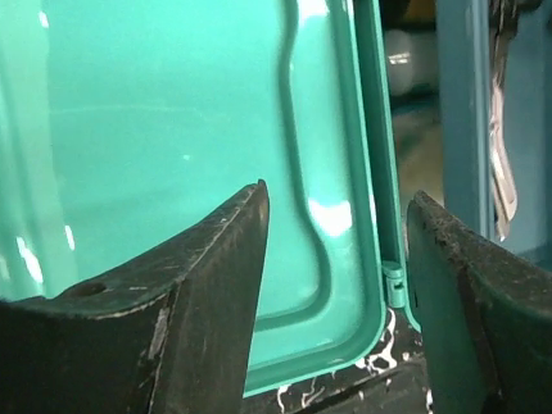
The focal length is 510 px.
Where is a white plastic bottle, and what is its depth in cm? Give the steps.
Location: (411, 53)
Opposite edges: (410, 32), (413, 91)
Apparent size = √((413 - 410)² + (91 - 32)²) = 59 px
Real size ≈ 3.9 cm
Depth = focal length × real size / apparent size = 510 × 3.9 / 59 = 33.7 cm
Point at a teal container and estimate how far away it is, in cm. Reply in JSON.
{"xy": [154, 50], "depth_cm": 21.9}
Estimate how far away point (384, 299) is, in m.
0.243
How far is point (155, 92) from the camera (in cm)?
22.1
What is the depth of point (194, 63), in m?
0.225
